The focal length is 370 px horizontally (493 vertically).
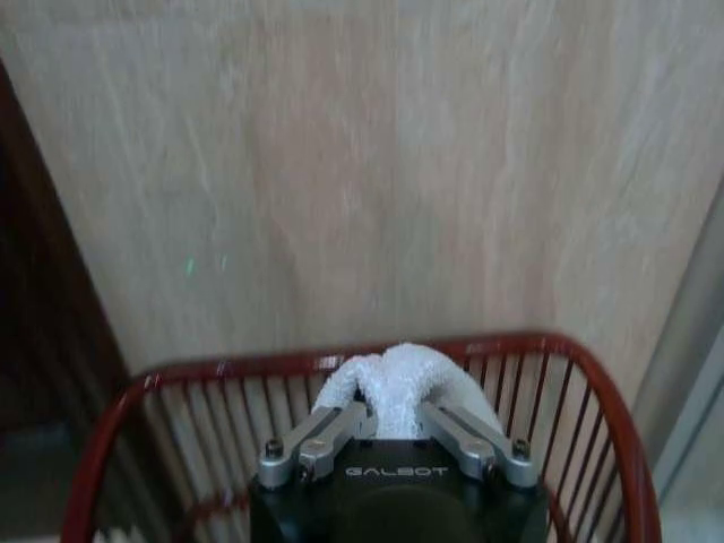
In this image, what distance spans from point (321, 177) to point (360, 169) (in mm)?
27

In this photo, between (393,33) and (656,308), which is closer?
(393,33)

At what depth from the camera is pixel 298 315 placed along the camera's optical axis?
0.301 metres

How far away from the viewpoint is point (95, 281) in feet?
0.919

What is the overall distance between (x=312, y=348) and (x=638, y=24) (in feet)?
0.924

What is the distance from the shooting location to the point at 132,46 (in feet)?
0.718

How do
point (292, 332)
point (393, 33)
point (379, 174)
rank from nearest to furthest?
point (393, 33) → point (379, 174) → point (292, 332)

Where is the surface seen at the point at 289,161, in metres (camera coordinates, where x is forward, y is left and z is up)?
(0.252, 0.052, 0.059)

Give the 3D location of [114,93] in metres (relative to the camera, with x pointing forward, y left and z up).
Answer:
(0.229, 0.156, 0.086)

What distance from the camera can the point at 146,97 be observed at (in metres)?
0.231

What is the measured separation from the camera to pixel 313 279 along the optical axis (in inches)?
11.42

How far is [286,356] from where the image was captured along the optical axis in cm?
31.0

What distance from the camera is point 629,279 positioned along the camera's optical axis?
30.1cm

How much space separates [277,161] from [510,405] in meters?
0.269

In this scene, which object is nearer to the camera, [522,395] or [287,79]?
[287,79]

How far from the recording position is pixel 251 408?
33.2 centimetres

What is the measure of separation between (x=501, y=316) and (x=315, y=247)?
0.162m

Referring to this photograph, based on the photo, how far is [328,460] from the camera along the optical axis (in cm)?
13.1

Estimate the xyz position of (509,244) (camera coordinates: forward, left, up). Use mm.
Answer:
(283, -112, 18)

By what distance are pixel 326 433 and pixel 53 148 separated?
238mm

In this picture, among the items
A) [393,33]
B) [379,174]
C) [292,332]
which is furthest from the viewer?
[292,332]

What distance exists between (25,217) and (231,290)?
0.131 metres

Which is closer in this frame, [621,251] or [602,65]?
[602,65]
